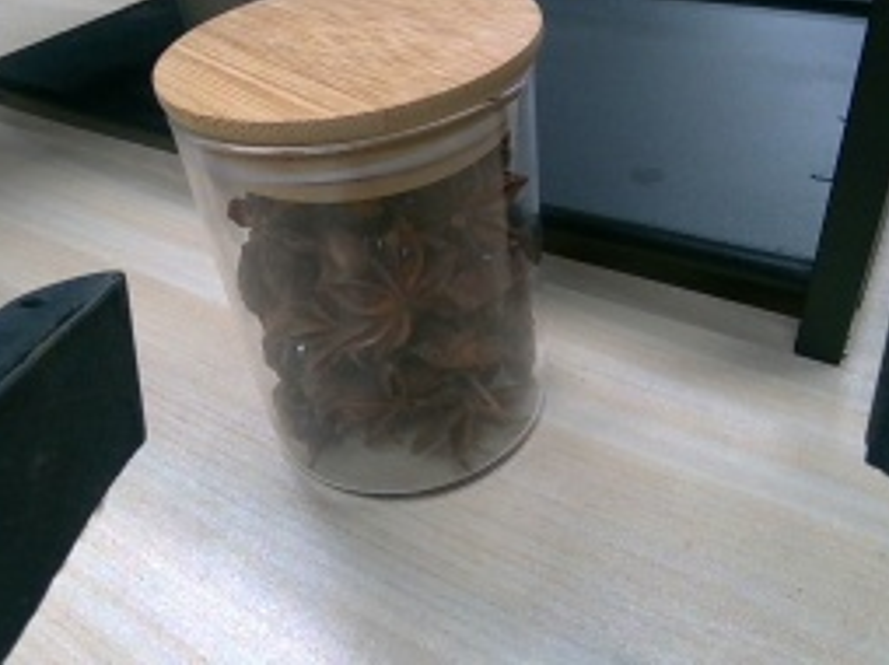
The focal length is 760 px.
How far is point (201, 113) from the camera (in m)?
0.115
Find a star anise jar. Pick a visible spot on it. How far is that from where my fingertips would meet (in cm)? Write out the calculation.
Where the fingertips would meet: pixel (490, 305), depth ≈ 11.2 cm
Star anise jar: pixel (344, 96), depth ≈ 11.4 cm
Forward = object depth − fingertip depth = 11.4 − 11.2 = 0.2 cm
Right of the fingertips ≈ -2.2 cm
Down from the fingertips ≈ -3.1 cm
Total distance = √(forward² + right² + down²) = √(0.2² + (-2.2)² + (-3.1)²) = 3.8 cm
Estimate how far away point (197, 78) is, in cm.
12.7
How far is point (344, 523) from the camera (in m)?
0.155
